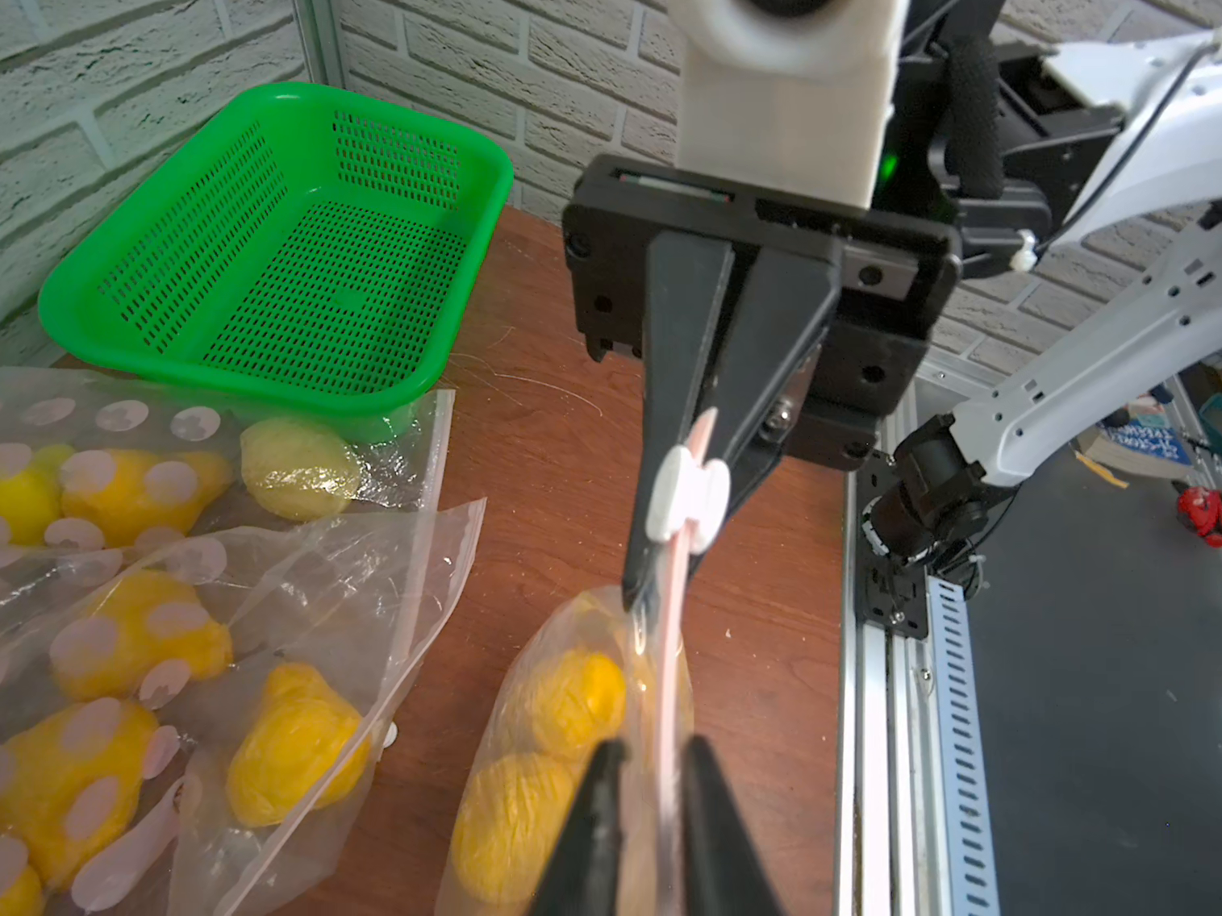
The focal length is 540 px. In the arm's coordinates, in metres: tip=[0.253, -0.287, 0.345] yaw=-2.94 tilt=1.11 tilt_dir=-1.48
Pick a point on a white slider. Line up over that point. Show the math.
White slider: pixel (685, 497)
Going straight down, the gripper lands at: (544, 840)
Gap right in the image ≈ 0.000 m
Gap up in the image ≈ 0.037 m
Image right, in the arm's axes = (cos(yaw), sin(yaw)) = (cos(-2.94), sin(-2.94)) = (-0.980, -0.200)
Image up, in the arm's axes = (-sin(yaw), cos(yaw)) = (0.200, -0.980)
Move = gap right × image right + gap up × image up = 0.000 × (-0.980, -0.200) + 0.037 × (0.200, -0.980) = (0.007, -0.036) m
Target = tip + move = (0.253, -0.287) + (0.007, -0.036) = (0.260, -0.323) m
Distance to move = √(0.007² + (-0.036)²) = 0.037 m
Lined up already (within 0.02 m)? 0.037 ≥ 0.02, so no
